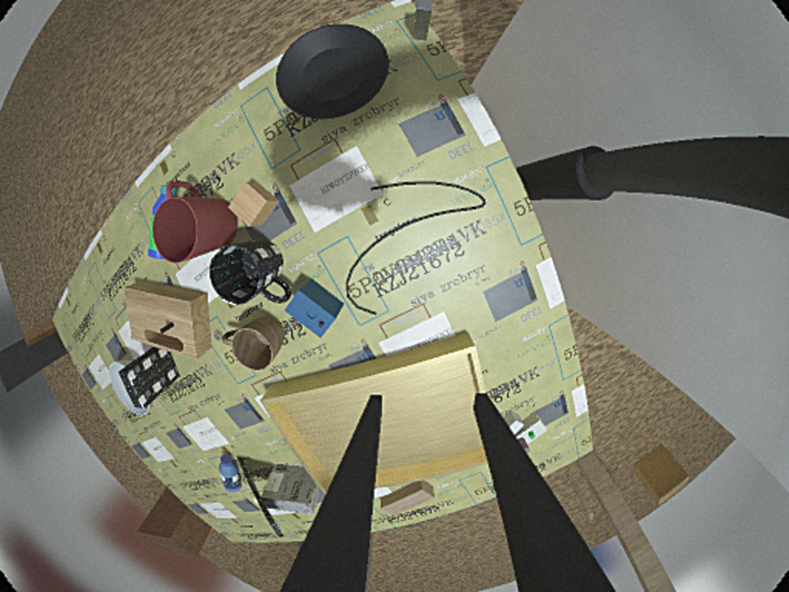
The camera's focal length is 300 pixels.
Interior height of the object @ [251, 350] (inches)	2.8 inches
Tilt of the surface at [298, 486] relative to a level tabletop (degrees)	90°
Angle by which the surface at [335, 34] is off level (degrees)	32°
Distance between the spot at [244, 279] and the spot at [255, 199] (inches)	5.1 inches
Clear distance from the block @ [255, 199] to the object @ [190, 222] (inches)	0.5 inches
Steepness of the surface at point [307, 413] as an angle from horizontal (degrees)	0°
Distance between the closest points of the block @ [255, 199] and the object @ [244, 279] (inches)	0.8 inches
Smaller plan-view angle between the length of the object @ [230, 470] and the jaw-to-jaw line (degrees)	78°
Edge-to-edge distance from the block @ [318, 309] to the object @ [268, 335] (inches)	2.0 inches
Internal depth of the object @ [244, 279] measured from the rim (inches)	3.5 inches
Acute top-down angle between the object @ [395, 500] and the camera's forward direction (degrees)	46°
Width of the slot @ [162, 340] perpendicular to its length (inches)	1.0 inches
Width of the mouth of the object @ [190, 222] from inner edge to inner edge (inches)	3.4 inches
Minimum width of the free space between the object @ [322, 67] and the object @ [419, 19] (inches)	2.0 inches
